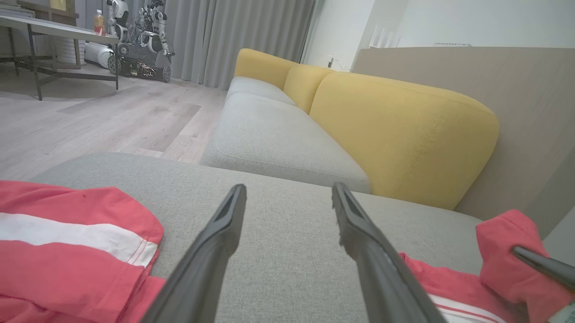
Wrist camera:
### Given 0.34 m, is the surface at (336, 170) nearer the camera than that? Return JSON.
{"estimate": false}

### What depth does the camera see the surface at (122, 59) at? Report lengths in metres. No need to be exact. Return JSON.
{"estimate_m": 2.5}

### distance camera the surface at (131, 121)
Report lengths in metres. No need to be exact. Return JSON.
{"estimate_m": 1.4}

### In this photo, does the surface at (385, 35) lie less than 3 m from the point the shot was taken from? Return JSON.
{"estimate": true}

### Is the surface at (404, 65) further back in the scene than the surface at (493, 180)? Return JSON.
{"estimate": true}

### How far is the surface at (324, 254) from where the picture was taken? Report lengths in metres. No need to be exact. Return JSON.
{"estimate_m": 0.3}

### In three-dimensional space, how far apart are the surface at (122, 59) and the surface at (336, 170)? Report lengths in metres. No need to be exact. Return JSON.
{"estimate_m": 3.0}

